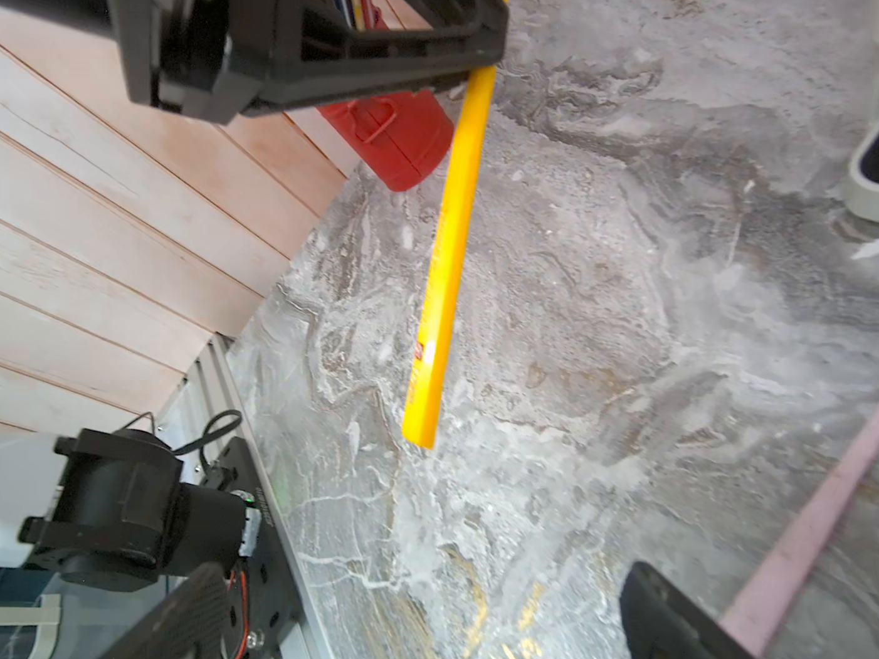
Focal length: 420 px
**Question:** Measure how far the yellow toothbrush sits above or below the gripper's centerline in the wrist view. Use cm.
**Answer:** 5.6 cm up

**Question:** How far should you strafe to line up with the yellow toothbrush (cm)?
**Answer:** 0.6 cm to the right

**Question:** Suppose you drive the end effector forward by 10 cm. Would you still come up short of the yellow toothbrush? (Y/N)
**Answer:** N

